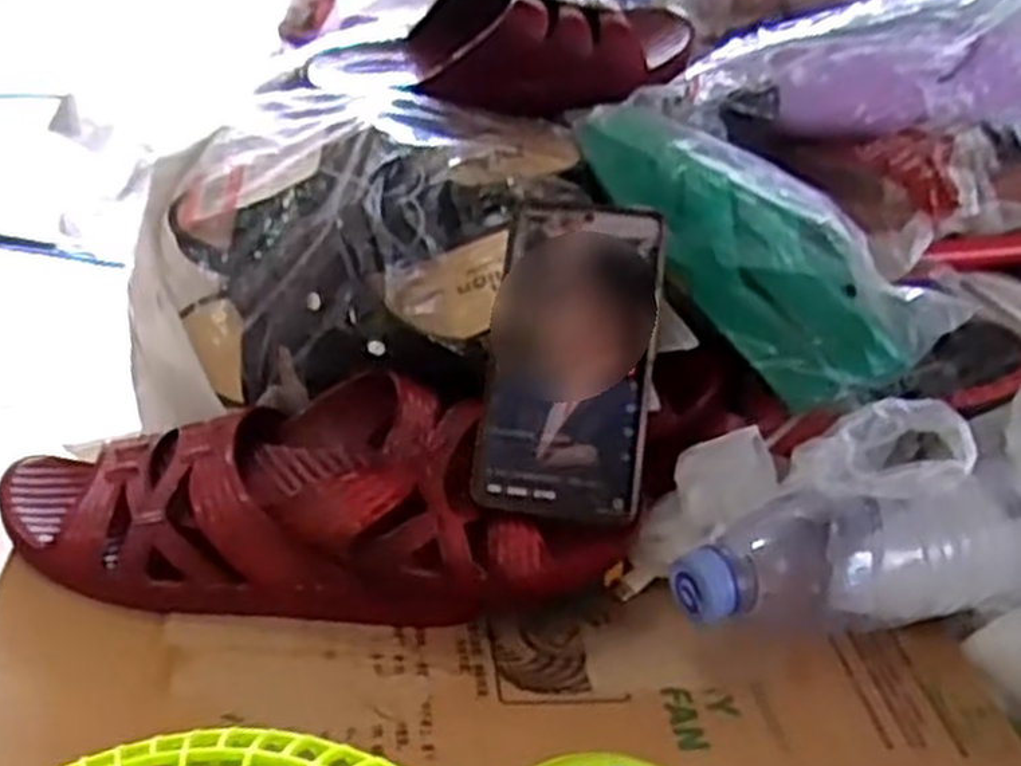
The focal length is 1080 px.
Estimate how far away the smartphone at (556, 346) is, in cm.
50.8
